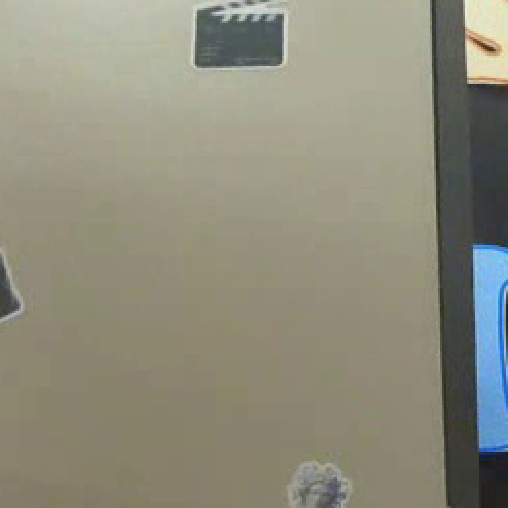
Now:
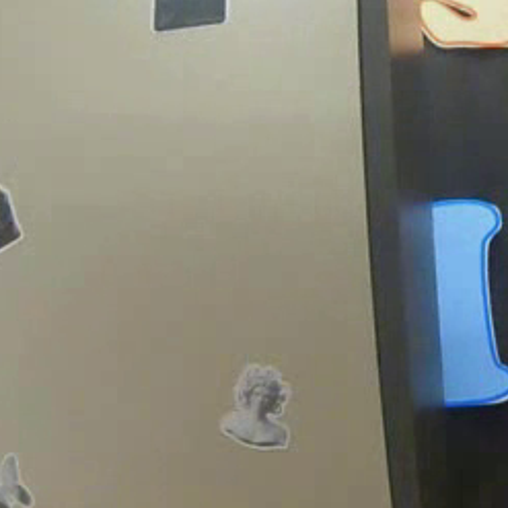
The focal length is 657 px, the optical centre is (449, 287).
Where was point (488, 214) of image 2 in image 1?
out of view
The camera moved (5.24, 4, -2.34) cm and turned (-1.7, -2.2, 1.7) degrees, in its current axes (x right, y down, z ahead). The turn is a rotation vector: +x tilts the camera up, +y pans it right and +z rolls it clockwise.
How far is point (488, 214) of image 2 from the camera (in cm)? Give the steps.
Match in image 1: out of view, so can't triangulate
Depth ~ 81.3 cm
